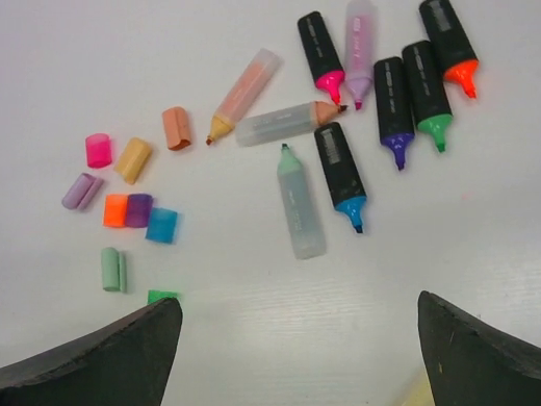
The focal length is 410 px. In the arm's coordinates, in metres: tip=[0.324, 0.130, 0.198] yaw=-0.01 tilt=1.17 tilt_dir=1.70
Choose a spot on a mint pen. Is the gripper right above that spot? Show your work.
Mint pen: pixel (308, 242)
Spot straight below the gripper: (383, 336)
Error right in the picture ≈ -0.056 m
Error up in the picture ≈ 0.077 m
Picture right, in the arm's axes = (cos(yaw), sin(yaw)) = (cos(-0.01), sin(-0.01)) = (1.000, -0.010)
Picture up, in the arm's axes = (-sin(yaw), cos(yaw)) = (0.010, 1.000)
Move = error right * picture right + error up * picture up = -0.056 * (1.000, -0.010) + 0.077 * (0.010, 1.000) = (-0.055, 0.078) m
New position = tip + move = (0.324, 0.130) + (-0.055, 0.078) = (0.269, 0.208) m
Distance to move = sqrt((-0.055)^2 + 0.078^2) = 0.095 m
Lined up (within 0.02 m)? 0.095 >= 0.02, so no
